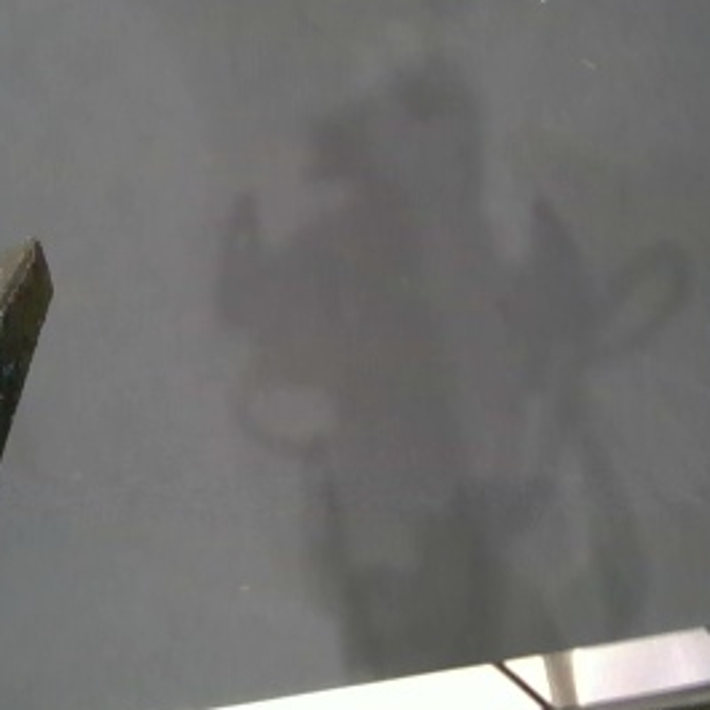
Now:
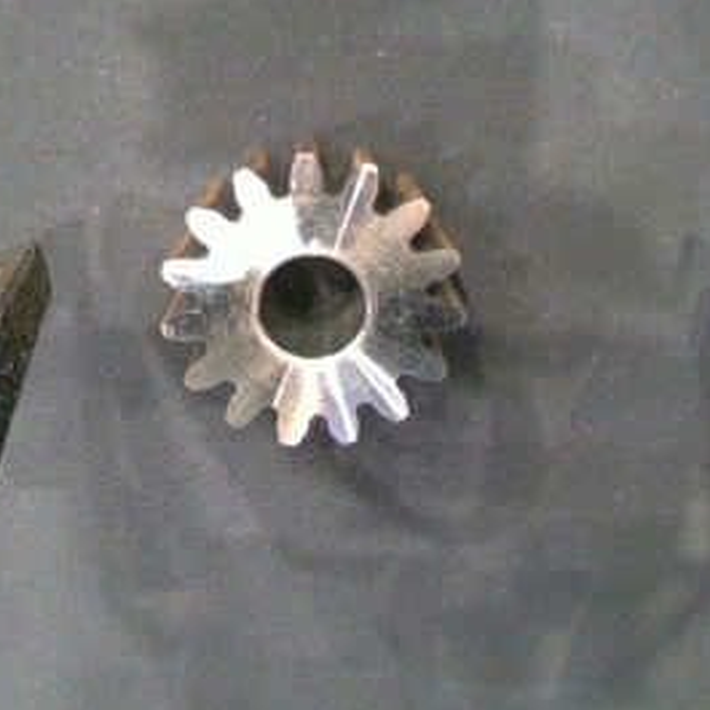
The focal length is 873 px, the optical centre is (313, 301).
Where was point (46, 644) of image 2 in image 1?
[684, 187]
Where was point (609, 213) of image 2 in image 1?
out of view
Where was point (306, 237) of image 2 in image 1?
out of view
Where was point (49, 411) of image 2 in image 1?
out of view
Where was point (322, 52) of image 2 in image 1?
out of view
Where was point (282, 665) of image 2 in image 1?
out of view
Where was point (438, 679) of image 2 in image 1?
out of view
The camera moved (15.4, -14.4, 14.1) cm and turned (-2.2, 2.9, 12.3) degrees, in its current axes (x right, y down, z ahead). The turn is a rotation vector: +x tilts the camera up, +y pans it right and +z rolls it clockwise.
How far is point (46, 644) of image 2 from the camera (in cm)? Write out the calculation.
Same point in image 1: (684, 187)
Lens distortion: small
Without the rotation = (684, 187) rotated by (2.2, -2.9, -12.3) degrees = (600, 84)
Disparity in y = 84 - 644 = -560 px
Pixels from centre = 84 - 301 = -217 px
Depth = (focal length · move down - pixels from centre · move ahead) / disparity = (873 · (-14.4) - (-217) · 14.1) / (-560) = (-12571.2 - (-3059.7)) / (-560) = -9511.5 / (-560) = 17.0 cm
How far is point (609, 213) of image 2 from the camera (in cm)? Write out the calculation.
Same point in image 1: out of view, so can't triangulate
Estimated depth ≈ 14.3 cm
